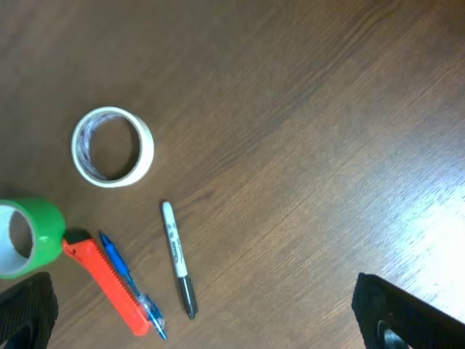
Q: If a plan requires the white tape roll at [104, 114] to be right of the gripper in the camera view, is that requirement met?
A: no
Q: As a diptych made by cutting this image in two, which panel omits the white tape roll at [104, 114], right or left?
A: right
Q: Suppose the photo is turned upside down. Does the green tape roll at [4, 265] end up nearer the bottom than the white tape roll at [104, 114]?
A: no
